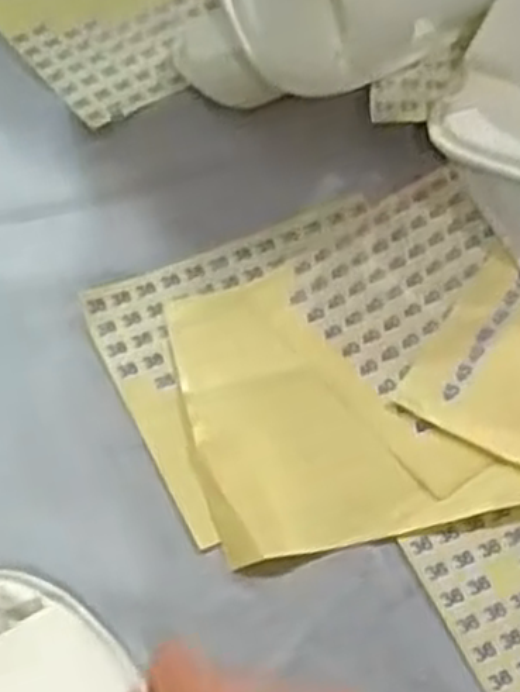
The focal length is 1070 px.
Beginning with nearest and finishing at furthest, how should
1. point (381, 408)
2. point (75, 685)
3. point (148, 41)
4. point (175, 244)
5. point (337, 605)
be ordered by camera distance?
point (75, 685) < point (337, 605) < point (381, 408) < point (175, 244) < point (148, 41)

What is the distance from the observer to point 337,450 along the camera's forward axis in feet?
1.674

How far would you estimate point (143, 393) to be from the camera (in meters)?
0.531

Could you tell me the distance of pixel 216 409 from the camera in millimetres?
526

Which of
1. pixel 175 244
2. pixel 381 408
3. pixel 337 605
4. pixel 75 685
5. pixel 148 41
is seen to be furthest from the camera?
pixel 148 41

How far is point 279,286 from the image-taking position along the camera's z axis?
57.0 centimetres

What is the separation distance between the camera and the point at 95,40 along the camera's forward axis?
0.676 meters

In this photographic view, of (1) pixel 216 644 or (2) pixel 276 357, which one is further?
(2) pixel 276 357

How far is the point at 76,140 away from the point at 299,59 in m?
0.132

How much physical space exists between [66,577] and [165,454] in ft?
0.250

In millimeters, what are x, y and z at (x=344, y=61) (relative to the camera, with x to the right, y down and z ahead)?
(47, -154, 614)

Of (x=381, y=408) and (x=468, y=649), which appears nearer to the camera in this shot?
(x=468, y=649)

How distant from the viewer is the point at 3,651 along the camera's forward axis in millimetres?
433

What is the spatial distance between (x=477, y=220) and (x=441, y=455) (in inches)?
5.85

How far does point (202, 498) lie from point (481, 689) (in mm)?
154

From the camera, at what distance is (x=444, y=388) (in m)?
0.532

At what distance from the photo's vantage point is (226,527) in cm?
48.8

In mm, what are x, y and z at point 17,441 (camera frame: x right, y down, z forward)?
(-117, 47, 517)

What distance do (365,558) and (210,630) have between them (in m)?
0.079

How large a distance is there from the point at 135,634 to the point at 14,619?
53mm

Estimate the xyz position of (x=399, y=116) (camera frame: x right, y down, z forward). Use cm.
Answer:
(7.9, -12.7, 62.4)

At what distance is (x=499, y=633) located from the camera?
0.459 meters
